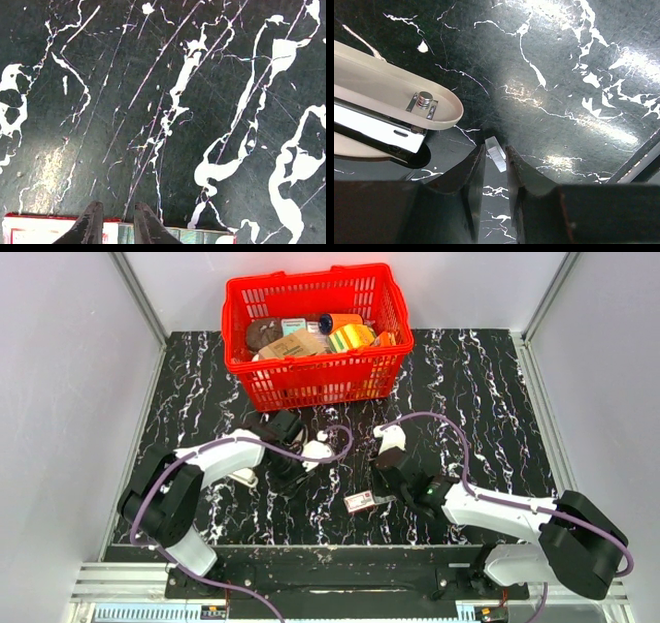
Input: Please check if the fingers are aligned to the small flat red-edged box seen at (46, 236) within 50 mm. (yes/no)
Output: No
Input: Find the depth of the small flat red-edged box seen at (46, 236). [mm] Answer in a sentence.
Output: The distance from the camera to the small flat red-edged box seen at (46, 236) is 208 mm.
